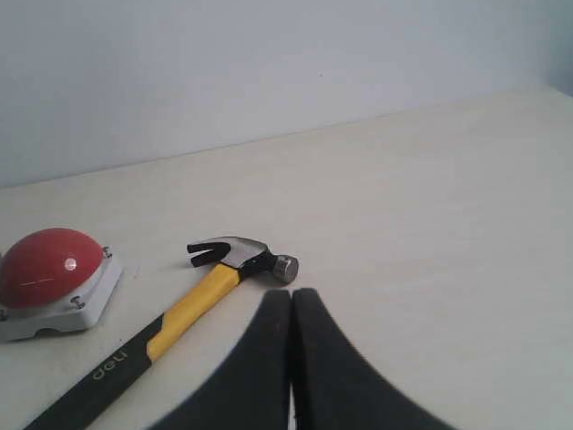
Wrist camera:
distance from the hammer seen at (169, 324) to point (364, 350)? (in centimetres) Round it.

15 cm

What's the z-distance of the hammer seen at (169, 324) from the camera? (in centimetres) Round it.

36 cm

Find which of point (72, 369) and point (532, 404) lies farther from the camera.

point (72, 369)

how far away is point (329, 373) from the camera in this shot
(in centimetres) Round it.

8 cm

